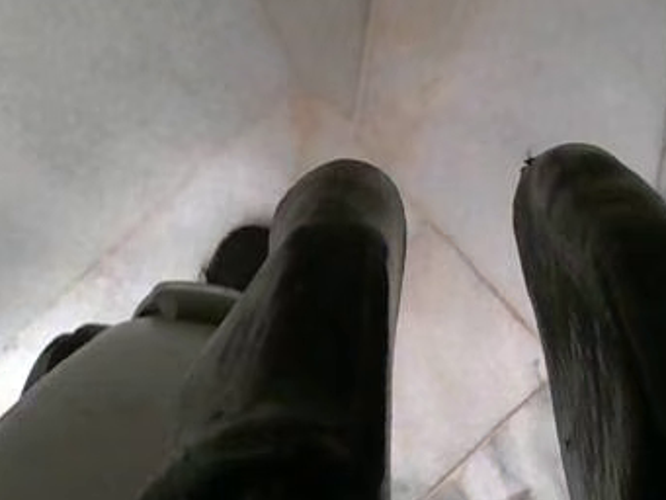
viewer distance to the tiled floor at pixel 24,12: 23 inches
distance camera to the spot at 4,342: 24 inches
the spot at 12,157 z-depth: 24 inches
distance camera to the spot at 457,260: 24 inches
